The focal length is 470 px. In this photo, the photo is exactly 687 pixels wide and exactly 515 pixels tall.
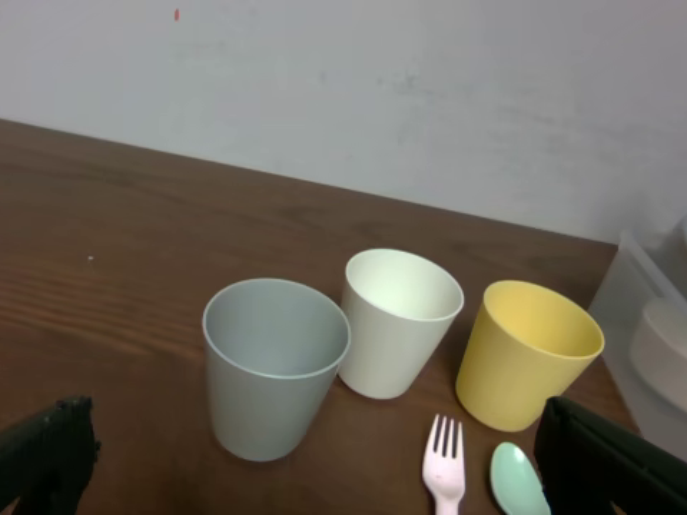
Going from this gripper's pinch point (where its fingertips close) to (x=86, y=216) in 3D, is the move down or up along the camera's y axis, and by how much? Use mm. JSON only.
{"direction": "up", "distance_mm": 73}

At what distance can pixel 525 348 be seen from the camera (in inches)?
11.05

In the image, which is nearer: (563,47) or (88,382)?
(88,382)

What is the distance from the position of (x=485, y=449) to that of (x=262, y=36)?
1.538ft

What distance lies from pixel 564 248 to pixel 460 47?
285mm

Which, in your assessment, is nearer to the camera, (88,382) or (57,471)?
(57,471)

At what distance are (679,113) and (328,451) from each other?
1.823 feet

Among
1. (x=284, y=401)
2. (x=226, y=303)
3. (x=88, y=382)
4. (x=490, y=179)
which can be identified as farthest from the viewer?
(x=490, y=179)

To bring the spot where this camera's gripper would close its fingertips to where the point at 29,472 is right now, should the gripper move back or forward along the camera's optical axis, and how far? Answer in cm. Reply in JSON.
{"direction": "back", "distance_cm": 2.3}

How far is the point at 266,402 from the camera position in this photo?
223 mm

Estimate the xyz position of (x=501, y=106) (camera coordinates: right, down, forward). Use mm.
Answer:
(184, -177, 556)

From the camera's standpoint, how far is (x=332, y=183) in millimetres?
613

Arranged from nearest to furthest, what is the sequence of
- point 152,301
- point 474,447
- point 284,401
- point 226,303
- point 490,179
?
point 284,401
point 226,303
point 474,447
point 152,301
point 490,179

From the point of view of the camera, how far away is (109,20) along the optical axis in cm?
51.2

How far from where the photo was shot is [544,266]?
557 millimetres

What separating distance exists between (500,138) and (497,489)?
42.1cm

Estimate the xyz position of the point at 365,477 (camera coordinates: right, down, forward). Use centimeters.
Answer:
(1.3, 12.8, 27.1)

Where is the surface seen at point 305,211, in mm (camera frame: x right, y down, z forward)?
(-45, -54, 541)

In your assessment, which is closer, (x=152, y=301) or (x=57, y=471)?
(x=57, y=471)

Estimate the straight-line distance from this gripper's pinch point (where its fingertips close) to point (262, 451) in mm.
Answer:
181

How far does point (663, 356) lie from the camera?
0.35 meters

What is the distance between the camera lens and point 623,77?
537 millimetres

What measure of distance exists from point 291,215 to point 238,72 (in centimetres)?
18.4

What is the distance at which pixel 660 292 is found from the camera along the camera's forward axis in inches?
14.14

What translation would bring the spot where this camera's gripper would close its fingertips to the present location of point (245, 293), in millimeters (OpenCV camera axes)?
(-49, -13, 170)

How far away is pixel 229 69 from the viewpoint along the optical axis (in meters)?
0.54

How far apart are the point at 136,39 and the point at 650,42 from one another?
0.57 m
